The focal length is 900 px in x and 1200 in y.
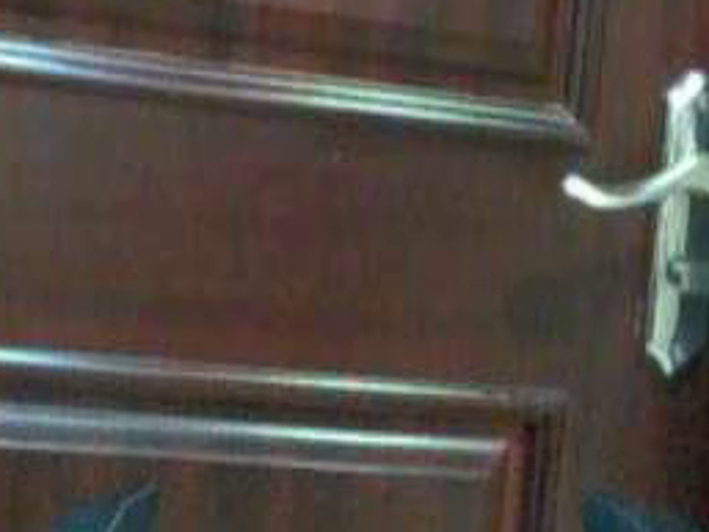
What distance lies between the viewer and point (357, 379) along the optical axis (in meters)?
0.591

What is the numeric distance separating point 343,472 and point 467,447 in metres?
0.084

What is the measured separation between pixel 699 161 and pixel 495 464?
19.7 centimetres

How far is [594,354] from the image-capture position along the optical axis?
2.016 feet

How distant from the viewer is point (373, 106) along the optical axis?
22.33 inches

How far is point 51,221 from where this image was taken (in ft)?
1.790

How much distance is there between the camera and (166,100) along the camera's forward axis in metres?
0.546

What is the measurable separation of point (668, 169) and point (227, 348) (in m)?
0.289

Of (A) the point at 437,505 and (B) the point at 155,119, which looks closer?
(B) the point at 155,119

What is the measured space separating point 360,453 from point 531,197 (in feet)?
0.552

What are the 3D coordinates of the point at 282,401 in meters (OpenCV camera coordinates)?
(-0.047, 0.065, 0.585)

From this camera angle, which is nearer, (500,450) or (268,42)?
(268,42)

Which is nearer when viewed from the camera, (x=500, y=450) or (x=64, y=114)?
(x=64, y=114)

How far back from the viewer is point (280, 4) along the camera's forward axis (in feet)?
1.802

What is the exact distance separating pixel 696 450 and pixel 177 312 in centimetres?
36.0

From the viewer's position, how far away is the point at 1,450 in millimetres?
561

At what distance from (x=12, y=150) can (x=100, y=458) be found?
0.155m

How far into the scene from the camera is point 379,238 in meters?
0.580

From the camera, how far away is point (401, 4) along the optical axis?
561mm

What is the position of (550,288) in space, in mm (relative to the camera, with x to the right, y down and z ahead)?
(129, 10, 603)

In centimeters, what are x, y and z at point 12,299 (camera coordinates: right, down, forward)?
(-21.0, 1.5, 54.9)
